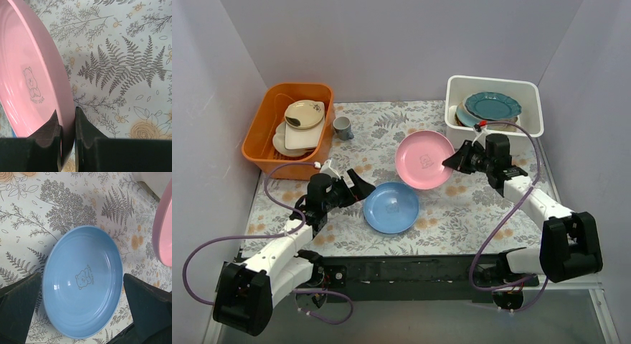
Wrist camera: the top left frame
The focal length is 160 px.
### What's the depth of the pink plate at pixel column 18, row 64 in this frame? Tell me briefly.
Approximately 20.0 cm.

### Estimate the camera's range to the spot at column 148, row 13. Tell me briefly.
25.2 cm from the camera.

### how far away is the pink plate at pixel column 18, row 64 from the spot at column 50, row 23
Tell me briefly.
Approximately 22.1 cm.

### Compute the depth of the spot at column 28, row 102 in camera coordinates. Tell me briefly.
Looks like 20.9 cm.

